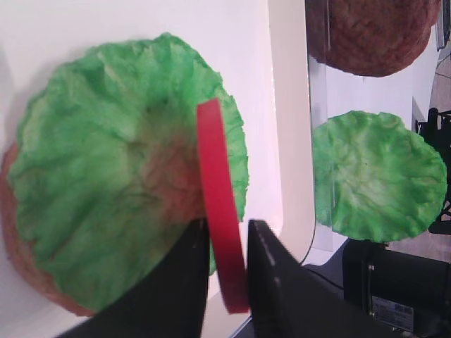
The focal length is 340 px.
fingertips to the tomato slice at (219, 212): 2.1 centimeters
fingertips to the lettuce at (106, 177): 5.3 centimeters
